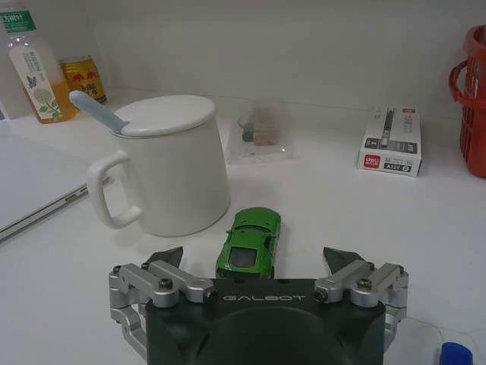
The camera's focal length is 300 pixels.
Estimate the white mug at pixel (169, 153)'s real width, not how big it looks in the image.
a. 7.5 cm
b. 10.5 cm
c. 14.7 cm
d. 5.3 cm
b.
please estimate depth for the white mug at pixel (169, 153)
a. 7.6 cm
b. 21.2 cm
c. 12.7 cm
b.
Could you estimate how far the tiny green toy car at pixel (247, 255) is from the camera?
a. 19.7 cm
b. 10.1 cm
a.
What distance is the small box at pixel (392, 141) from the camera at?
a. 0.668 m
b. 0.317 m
b.
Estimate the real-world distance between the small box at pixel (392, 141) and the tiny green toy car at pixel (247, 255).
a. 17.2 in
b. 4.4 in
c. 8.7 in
c.
